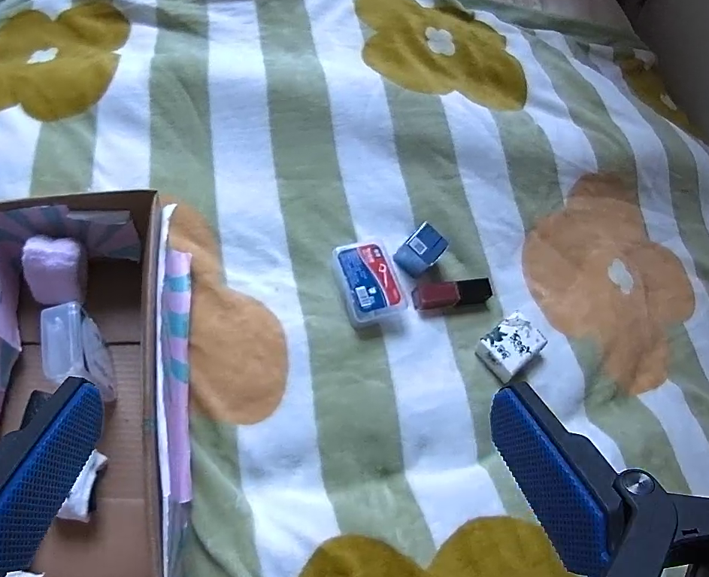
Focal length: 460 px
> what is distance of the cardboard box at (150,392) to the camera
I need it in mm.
about 262 mm
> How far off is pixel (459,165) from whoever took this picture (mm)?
about 509 mm
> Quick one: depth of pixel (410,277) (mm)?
about 466 mm
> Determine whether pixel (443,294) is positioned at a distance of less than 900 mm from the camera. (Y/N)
Y
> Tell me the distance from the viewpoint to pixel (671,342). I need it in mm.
about 475 mm
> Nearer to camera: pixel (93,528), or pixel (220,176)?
pixel (93,528)
